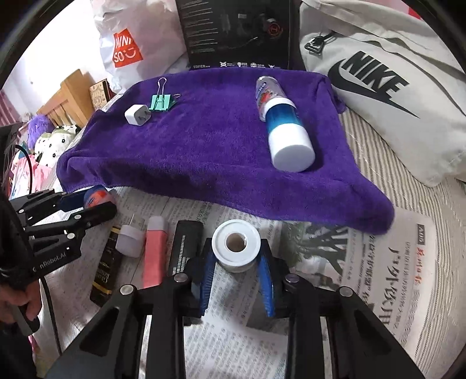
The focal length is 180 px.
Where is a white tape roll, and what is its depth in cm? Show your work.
Position in the image: (235, 240)
Endpoints: (212, 236), (257, 254)
Span in the image = √((257 - 212)² + (254 - 236)²) = 48 px
Real span ≈ 2.7 cm
Depth = focal length · real span / span in the image = 180 · 2.7 / 48 = 10.1 cm
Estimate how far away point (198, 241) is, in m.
0.126
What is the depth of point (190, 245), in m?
0.122
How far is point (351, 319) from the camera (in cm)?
4.8
